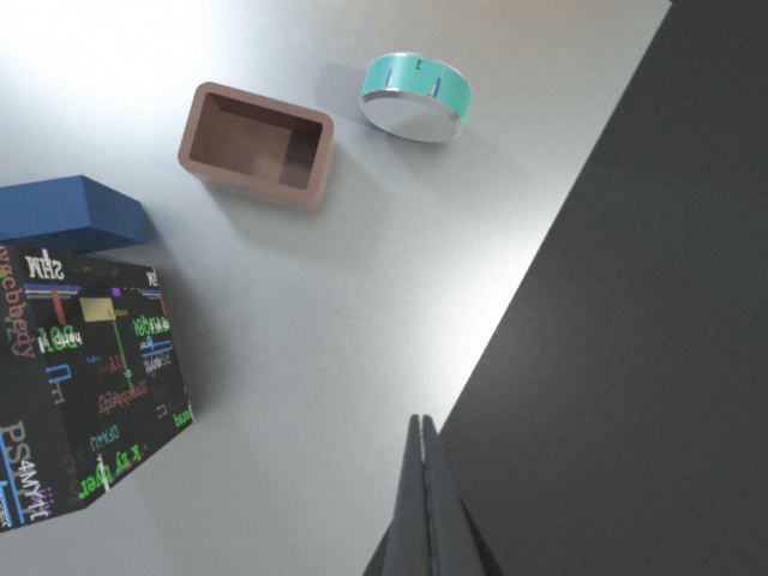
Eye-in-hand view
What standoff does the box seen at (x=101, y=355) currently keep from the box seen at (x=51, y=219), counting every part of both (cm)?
2 centimeters.

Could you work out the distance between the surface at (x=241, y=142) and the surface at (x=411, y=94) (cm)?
15 centimeters.

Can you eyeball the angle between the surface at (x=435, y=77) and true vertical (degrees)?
79 deg.

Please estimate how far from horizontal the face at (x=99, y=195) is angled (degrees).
90 deg.

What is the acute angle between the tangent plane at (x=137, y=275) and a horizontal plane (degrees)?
90 deg.

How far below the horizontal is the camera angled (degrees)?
86 deg.

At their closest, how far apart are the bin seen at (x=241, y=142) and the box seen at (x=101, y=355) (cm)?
8 centimeters.

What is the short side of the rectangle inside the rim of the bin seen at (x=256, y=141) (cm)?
5 centimeters.

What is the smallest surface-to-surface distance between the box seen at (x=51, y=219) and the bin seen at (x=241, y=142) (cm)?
5 centimeters.

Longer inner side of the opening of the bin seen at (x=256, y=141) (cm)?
9 centimeters.

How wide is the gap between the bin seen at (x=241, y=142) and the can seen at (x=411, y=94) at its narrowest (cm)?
3 centimeters.

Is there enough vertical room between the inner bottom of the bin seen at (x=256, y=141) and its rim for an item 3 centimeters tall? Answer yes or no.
Yes.

